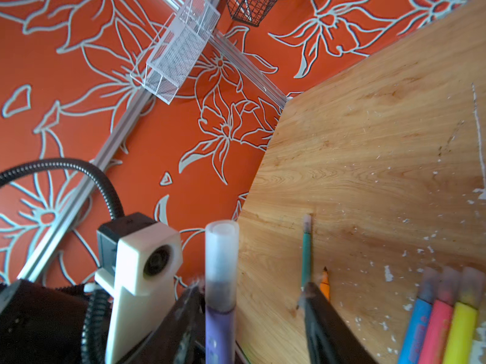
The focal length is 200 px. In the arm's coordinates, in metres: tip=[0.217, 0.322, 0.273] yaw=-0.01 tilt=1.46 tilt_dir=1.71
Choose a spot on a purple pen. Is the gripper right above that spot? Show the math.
Purple pen: at (220, 231)
Spot straight below the gripper: (249, 293)
Offset right in the image ≈ 0.013 m (measured parallel to the ground, though from here the point appears left of the landing spot)
Offset up in the image ≈ 0.014 m
Image right, in the arm's axes = (cos(yaw), sin(yaw)) = (cos(-0.01), sin(-0.01)) = (1.000, -0.010)
Image up, in the arm's axes = (-sin(yaw), cos(yaw)) = (0.010, 1.000)
Move = offset right · image right + offset up · image up = 0.013 · (1.000, -0.010) + 0.014 · (0.010, 1.000) = (0.013, 0.014) m
New position = tip + move = (0.217, 0.322) + (0.013, 0.014) = (0.230, 0.336) m
Distance to move = √(0.013² + 0.014²) = 0.019 m
Lined up (within 0.02 m)? 0.019 < 0.02, so yes
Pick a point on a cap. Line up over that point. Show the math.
Cap: at (448, 287)
Spot straight below the gripper: (249, 293)
Offset right in the image ≈ 0.033 m
Offset up in the image ≈ 0.060 m
Image right, in the arm's axes = (cos(yaw), sin(yaw)) = (cos(-0.01), sin(-0.01)) = (1.000, -0.010)
Image up, in the arm's axes = (-sin(yaw), cos(yaw)) = (0.010, 1.000)
Move = offset right · image right + offset up · image up = 0.033 · (1.000, -0.010) + 0.060 · (0.010, 1.000) = (0.034, 0.060) m
New position = tip + move = (0.217, 0.322) + (0.034, 0.060) = (0.251, 0.382) m
Distance to move = √(0.034² + 0.060²) = 0.069 m
Lined up already (within 0.02 m)? 0.069 ≥ 0.02, so no
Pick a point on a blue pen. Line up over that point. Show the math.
Blue pen: at (427, 290)
Spot straight below the gripper: (249, 293)
Offset right in the image ≈ 0.015 m
Offset up in the image ≈ 0.064 m
Image right, in the arm's axes = (cos(yaw), sin(yaw)) = (cos(-0.01), sin(-0.01)) = (1.000, -0.010)
Image up, in the arm's axes = (-sin(yaw), cos(yaw)) = (0.010, 1.000)
Move = offset right · image right + offset up · image up = 0.015 · (1.000, -0.010) + 0.064 · (0.010, 1.000) = (0.016, 0.064) m
New position = tip + move = (0.217, 0.322) + (0.016, 0.064) = (0.233, 0.386) m
Distance to move = √(0.016² + 0.064²) = 0.066 m
Lined up already (within 0.02 m)? 0.066 ≥ 0.02, so no
